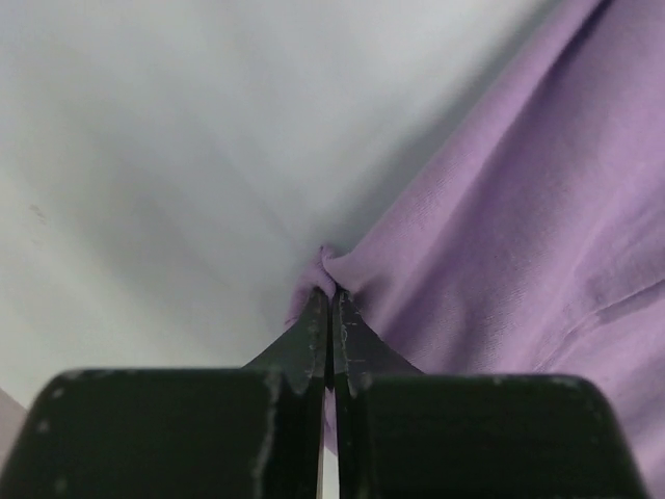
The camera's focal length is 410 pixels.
**distance from camera to the cloth at [499, 259]? (Unit: meters)**
0.134 meters

**Depth reading at the surface at [601, 216]? (Unit: meters)**
0.123 meters

**i need the depth for the surface at [49, 160]
(Unit: meters)**
0.148 meters

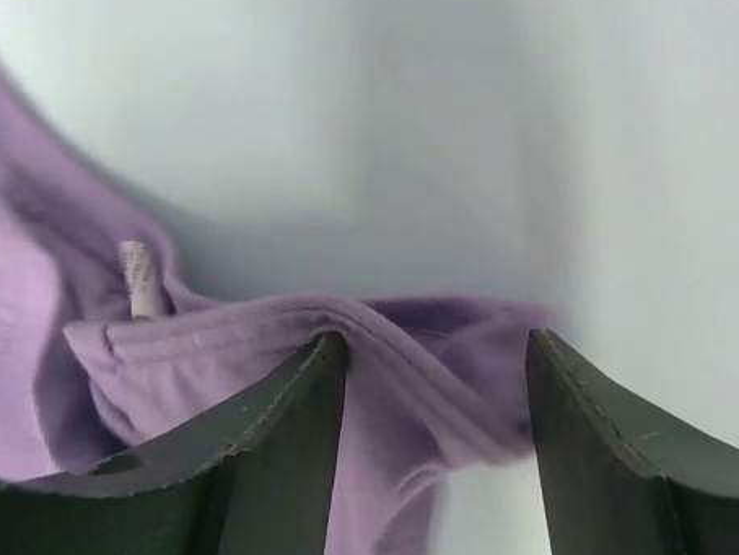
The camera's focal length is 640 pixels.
**distance from camera to the surface at [83, 214]? (Unit: meters)**
0.174 meters

**Depth reading at the shirt at [4, 334]? (Unit: meters)**
0.169 meters

**i need the depth for the surface at [601, 453]
(Unit: meters)**
0.083 meters

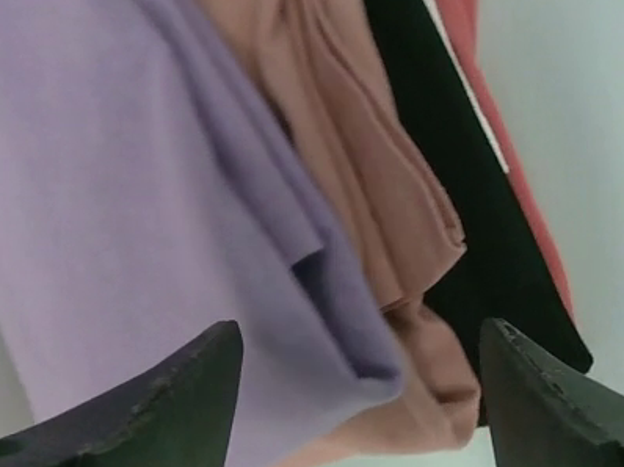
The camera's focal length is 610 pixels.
**distance from camera to the surface at [460, 90]? (Unit: meters)**
0.190 meters

**Depth reading at the lavender t-shirt at [94, 165]? (Unit: meters)**
0.201 meters

**i need the depth for the surface at [16, 318]
(Unit: meters)**
0.240 meters

